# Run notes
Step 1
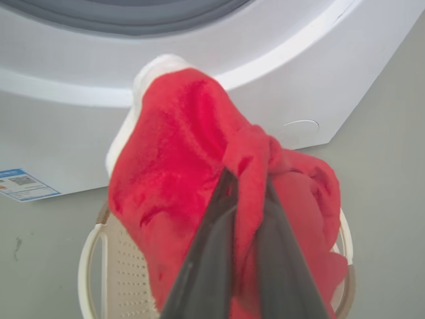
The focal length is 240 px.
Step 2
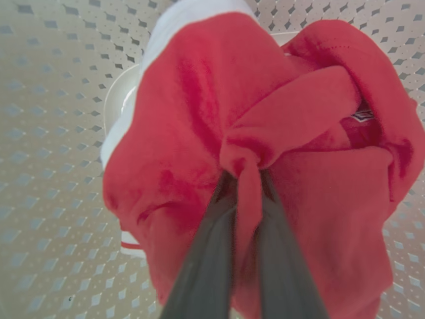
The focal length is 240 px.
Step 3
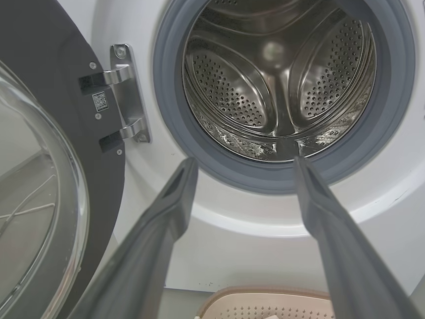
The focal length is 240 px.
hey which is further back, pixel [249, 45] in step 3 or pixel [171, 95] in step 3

Pixel [249, 45] in step 3, by depth.

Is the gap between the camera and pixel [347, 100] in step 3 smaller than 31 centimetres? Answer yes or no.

No.

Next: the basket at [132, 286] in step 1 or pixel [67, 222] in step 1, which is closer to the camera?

Looks like the basket at [132, 286] in step 1.

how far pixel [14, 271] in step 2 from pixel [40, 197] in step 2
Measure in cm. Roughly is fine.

4 centimetres or so.

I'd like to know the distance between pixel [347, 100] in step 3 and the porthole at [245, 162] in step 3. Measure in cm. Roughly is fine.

~42 centimetres

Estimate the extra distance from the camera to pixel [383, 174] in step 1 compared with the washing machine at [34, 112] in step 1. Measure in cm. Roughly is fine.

20 centimetres behind.

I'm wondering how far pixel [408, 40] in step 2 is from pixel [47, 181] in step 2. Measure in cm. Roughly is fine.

The distance is about 27 centimetres.

